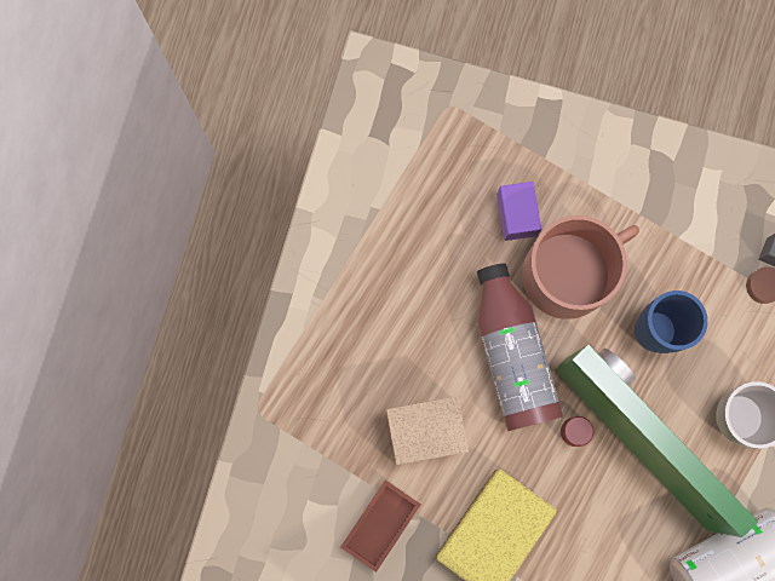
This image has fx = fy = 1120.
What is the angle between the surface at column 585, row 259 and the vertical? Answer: About 90°.
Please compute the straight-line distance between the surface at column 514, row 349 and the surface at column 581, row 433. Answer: About 109 mm.
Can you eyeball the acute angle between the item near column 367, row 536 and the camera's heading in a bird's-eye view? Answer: About 32°.
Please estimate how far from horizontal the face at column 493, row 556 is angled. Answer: About 0°.
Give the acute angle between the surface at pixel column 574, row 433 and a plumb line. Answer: About 89°.
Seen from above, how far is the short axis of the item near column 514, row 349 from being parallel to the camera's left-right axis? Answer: About 17°.
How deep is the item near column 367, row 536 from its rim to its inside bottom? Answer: About 12 mm.
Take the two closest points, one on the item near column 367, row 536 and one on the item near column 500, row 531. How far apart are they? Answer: About 39 mm.
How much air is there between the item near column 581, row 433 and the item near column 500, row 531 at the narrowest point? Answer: About 59 mm.
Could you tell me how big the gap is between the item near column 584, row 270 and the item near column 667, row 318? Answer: About 32 mm.
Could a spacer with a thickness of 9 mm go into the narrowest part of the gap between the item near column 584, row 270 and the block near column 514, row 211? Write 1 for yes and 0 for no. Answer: 0
